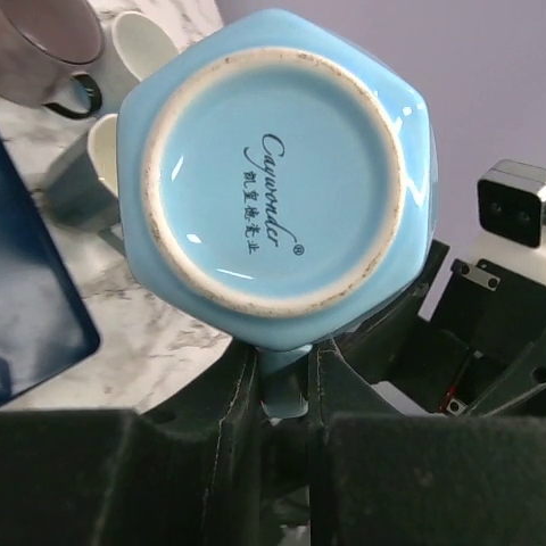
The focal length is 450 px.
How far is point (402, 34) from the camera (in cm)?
63.4
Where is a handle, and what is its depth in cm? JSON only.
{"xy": [89, 84], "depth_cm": 39.4}
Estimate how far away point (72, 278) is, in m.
0.403
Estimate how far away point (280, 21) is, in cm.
7.4
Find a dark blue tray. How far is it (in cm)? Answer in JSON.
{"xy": [17, 324], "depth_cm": 36.8}
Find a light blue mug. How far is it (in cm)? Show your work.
Location: (278, 156)
Opposite edges: (161, 68), (389, 300)
Apparent size = sqrt((389 - 161)**2 + (300 - 68)**2) = 325 px
Actual size ~ 5.7 cm
Distance = focal length * actual size / apparent size = 450 * 5.7 / 325 = 7.9 cm
